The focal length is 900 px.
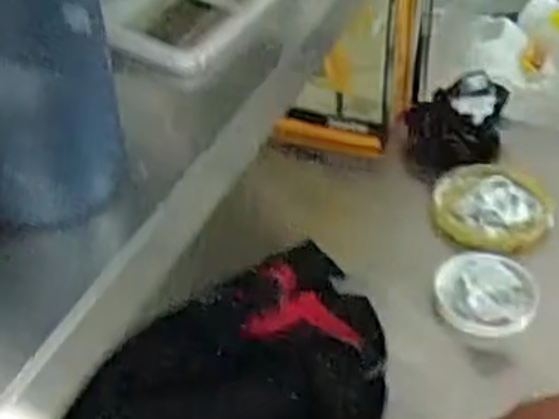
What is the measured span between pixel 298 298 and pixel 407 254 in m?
0.330

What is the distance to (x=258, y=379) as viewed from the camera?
0.748 meters

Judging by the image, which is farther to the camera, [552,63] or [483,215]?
[552,63]

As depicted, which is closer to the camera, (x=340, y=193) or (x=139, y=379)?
(x=139, y=379)

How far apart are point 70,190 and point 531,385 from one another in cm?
49.5

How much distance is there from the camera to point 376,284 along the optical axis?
1.133m

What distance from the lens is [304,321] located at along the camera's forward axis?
2.600 ft

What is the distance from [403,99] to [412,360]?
0.363 metres

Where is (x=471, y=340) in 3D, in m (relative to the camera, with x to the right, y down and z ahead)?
(0.175, 0.118, 0.823)

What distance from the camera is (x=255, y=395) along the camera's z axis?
74.0cm

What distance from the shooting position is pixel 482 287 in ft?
2.740

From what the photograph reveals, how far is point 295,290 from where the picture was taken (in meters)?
0.818

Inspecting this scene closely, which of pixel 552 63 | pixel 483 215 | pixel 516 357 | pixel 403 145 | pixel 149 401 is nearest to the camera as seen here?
pixel 149 401

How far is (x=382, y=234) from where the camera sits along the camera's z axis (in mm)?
1094

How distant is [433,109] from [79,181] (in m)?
0.564

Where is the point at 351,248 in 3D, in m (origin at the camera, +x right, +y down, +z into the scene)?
(0.088, 0.047, 1.105)

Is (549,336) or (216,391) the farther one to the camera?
(549,336)

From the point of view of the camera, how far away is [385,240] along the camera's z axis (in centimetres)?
109.8

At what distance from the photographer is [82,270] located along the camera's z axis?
0.521m

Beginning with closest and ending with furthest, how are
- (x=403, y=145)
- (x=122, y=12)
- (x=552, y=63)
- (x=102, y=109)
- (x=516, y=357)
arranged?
1. (x=102, y=109)
2. (x=122, y=12)
3. (x=516, y=357)
4. (x=403, y=145)
5. (x=552, y=63)

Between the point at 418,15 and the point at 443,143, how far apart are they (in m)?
0.147

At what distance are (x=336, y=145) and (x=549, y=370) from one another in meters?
0.351

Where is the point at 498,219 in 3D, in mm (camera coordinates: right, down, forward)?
(224, 10, 918)
